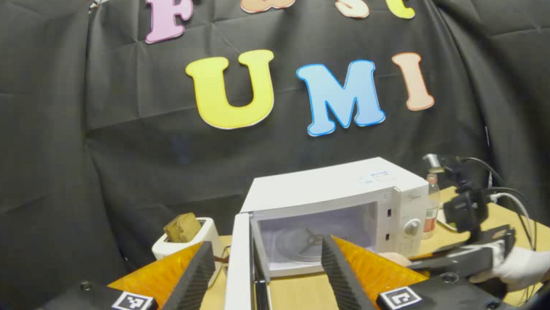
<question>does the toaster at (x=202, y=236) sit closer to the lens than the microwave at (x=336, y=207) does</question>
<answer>no</answer>
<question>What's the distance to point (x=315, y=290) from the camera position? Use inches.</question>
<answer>Close to 19.7 in.</answer>
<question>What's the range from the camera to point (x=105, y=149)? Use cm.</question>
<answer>Depth: 74.4 cm.</answer>
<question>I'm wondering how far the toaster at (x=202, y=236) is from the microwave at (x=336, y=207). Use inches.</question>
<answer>That's roughly 14.3 in.</answer>
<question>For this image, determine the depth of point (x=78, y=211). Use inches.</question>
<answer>That's 24.0 in.</answer>
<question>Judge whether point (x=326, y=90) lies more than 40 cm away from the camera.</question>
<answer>yes</answer>
